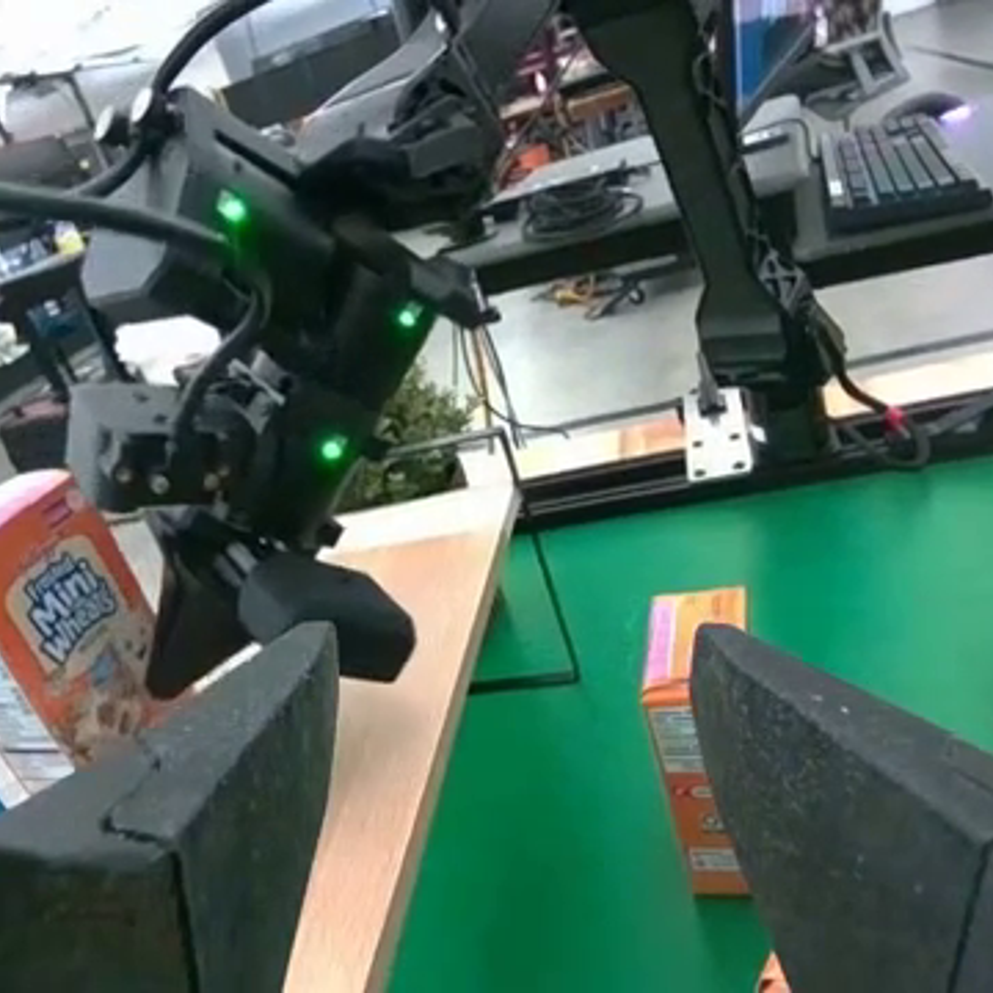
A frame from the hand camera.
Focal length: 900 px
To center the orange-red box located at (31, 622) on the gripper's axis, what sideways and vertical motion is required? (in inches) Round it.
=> 7 inches left / 4 inches down
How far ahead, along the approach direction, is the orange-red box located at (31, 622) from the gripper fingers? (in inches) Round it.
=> 9 inches
